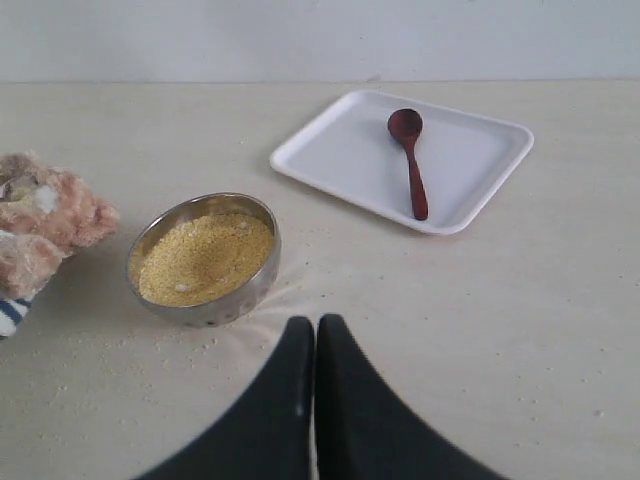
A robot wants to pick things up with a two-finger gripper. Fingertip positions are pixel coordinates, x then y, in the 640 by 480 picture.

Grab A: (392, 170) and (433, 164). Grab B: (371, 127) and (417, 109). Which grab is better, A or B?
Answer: A

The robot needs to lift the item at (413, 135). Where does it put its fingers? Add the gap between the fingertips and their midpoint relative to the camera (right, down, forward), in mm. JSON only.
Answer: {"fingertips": [[399, 168], [425, 163]], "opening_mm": 30, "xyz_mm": [107, -60, 559]}

